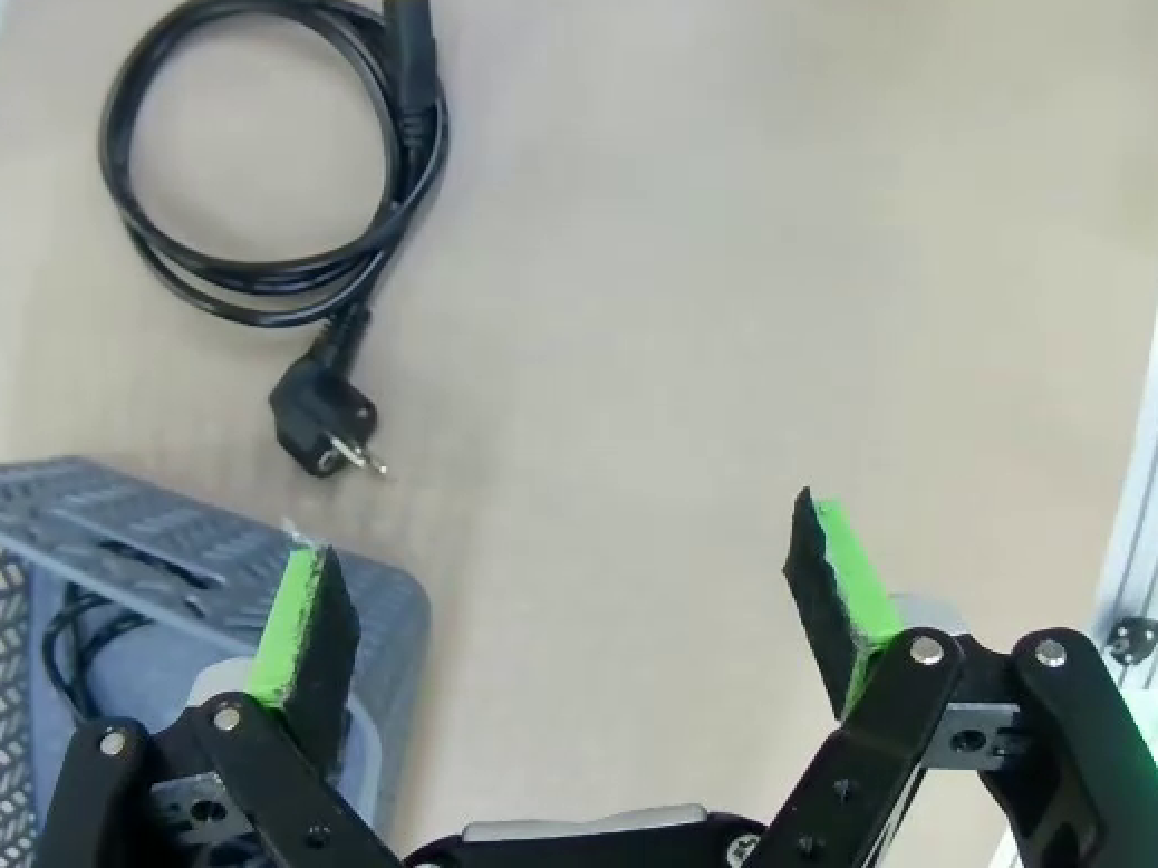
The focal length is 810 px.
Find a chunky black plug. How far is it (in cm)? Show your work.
Pixel: (326, 420)
Edge pixels: (317, 338), (333, 473)
Size in pixels = sqrt((333 - 317)^2 + (473 - 338)^2) = 136 px
Real size: about 5.4 cm
Distance from the camera = focal length * real size / size in pixels = 810 * 5.4 / 136 = 32.2 cm
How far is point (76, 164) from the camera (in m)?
0.323
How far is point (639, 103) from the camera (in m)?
0.320
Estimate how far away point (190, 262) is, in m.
0.305
